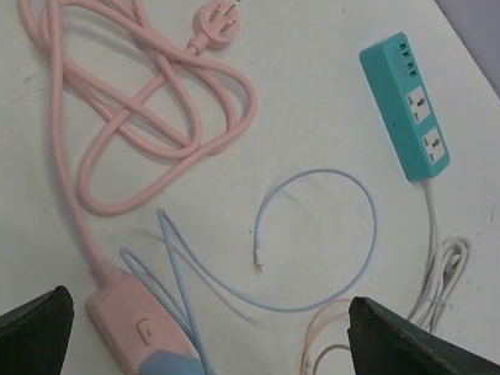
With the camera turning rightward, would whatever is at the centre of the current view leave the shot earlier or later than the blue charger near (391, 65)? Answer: earlier
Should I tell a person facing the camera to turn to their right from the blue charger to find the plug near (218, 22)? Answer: yes
